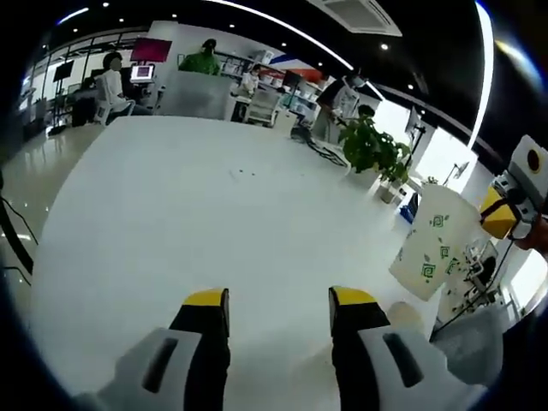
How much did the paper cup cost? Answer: Can't tell from the photo.
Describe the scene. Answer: A wide-angle view shows a gripper with yellow-tipped fingers over a white table in a bright office. A patterned paper cup is held at the right by another gripper, with a leafy green plant behind it. People and screens are visible in the background under a dark ceiling with strip lights.
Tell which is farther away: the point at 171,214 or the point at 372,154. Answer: Looks like the point at 372,154.
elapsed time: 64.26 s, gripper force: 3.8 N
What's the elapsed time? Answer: 64.26 s
